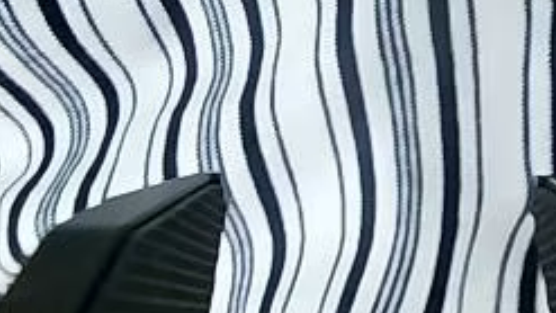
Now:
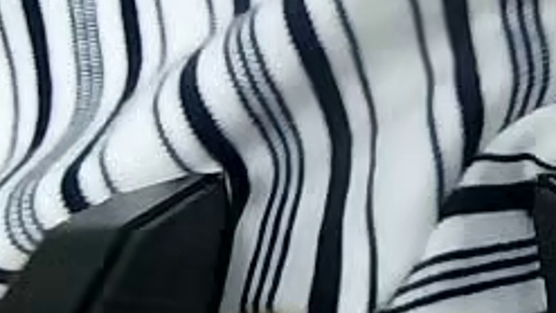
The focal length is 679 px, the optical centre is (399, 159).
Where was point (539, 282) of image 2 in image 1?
on the gripper
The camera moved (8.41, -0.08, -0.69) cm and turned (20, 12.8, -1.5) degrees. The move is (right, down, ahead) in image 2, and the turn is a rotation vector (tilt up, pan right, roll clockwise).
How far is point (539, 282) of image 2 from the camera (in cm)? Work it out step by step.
Match in image 1: it moves with the camera, so can't triangulate
Estimated depth ≈ 9.4 cm
